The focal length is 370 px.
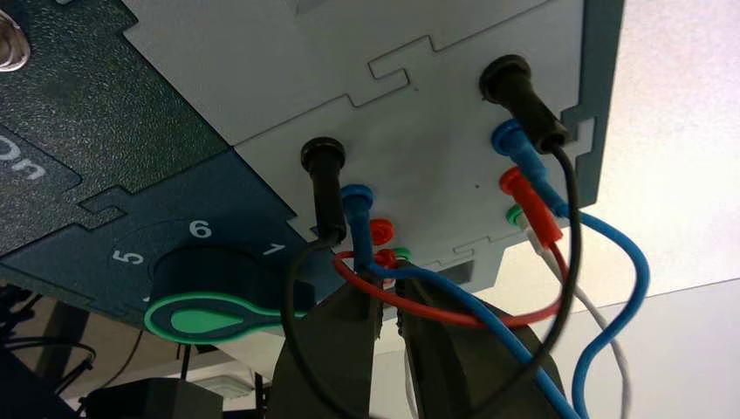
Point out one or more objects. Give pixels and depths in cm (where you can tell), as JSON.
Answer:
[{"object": "green socket", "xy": [513, 215]}, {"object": "thin red looped wire", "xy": [454, 315]}, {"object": "blue plug", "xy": [515, 147], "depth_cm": 11.7}]

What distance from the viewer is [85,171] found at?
109 millimetres

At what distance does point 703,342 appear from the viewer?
0.475 meters

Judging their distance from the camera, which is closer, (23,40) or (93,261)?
(23,40)

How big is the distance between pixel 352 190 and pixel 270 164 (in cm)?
2.9

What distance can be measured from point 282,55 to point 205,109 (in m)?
0.027

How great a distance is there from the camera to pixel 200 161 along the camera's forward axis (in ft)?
0.369

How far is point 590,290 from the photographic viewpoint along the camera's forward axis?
46.8 cm

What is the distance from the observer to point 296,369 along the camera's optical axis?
0.070m

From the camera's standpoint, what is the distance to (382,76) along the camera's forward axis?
100 mm

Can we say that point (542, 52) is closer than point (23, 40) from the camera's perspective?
No

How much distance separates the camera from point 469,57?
99 mm

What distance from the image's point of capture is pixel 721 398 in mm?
441

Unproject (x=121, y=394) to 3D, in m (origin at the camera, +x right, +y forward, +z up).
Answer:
(-0.168, 0.251, -0.127)

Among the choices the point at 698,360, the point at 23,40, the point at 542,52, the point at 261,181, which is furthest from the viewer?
the point at 698,360

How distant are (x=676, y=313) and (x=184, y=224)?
2.048 ft

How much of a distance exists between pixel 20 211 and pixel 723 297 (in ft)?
2.348

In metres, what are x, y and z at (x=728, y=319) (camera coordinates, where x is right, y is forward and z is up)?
(0.472, 0.483, -0.146)
